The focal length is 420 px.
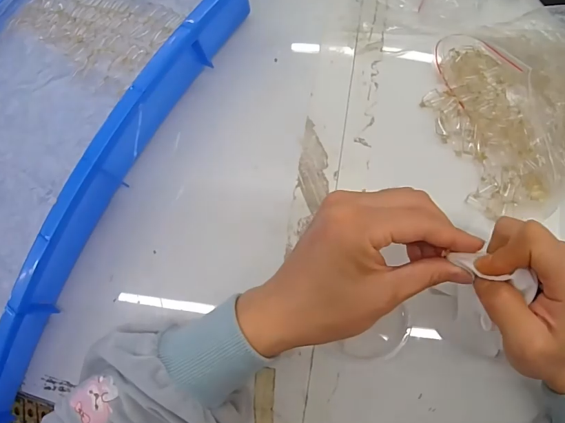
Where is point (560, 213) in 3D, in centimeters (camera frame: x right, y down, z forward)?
(23.0, -0.8, 30.1)

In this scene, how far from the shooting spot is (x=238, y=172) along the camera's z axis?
344 mm

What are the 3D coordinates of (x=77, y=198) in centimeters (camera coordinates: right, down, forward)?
(-14.5, -1.5, 27.7)

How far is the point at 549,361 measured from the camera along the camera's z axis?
196 millimetres

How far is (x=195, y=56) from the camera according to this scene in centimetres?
33.0

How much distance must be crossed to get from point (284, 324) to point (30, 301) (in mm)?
198

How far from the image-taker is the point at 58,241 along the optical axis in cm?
28.0

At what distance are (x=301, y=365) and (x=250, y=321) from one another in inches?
3.47

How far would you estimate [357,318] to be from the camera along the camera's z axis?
22.7 cm

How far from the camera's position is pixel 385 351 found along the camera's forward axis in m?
0.295

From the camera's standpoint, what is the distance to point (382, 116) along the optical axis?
1.111 ft

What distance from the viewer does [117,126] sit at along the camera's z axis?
0.923 ft

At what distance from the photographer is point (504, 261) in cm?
21.0

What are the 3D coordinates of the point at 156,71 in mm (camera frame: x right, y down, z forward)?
(-91, -105, 289)
